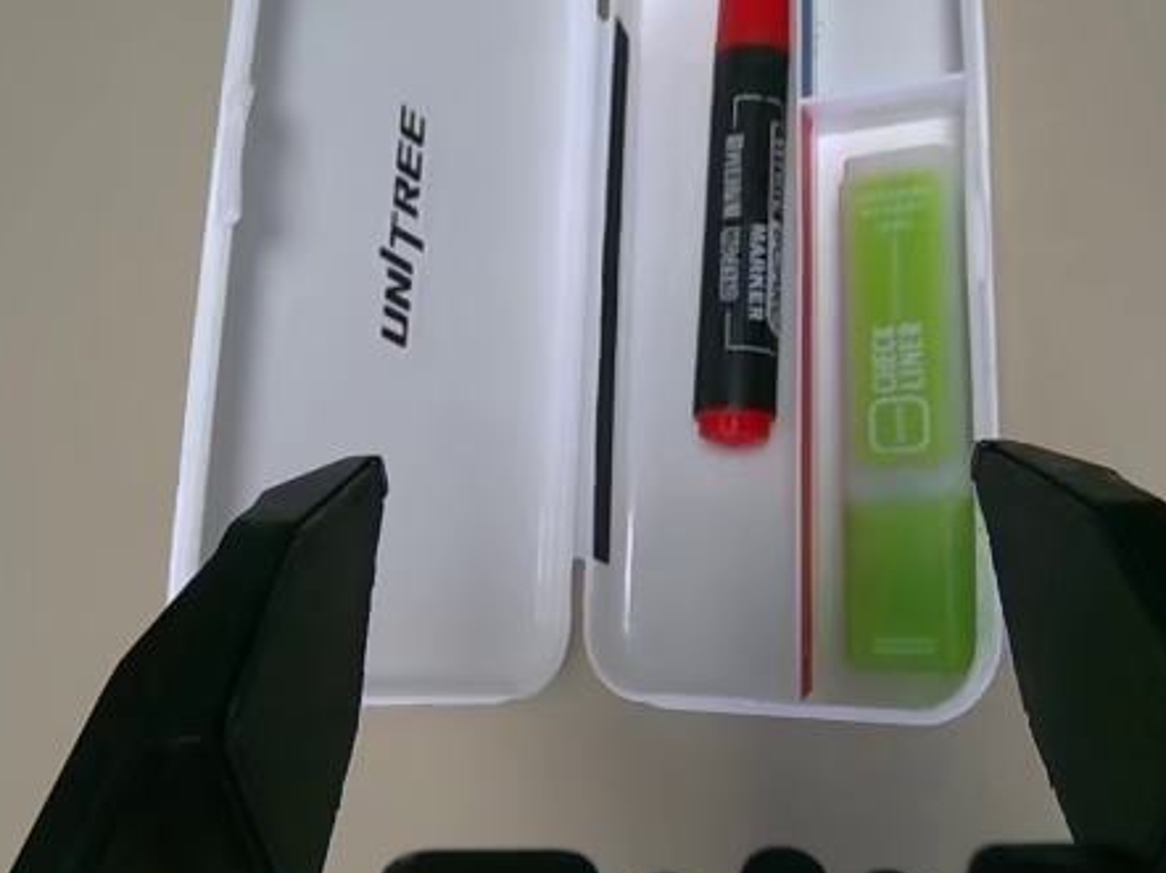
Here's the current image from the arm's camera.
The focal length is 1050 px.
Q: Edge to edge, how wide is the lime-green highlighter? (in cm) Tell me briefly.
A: It's about 2.4 cm across.
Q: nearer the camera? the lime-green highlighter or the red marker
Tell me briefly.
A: The lime-green highlighter is the nearer one.
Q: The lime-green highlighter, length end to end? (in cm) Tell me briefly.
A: Approximately 11.1 cm.
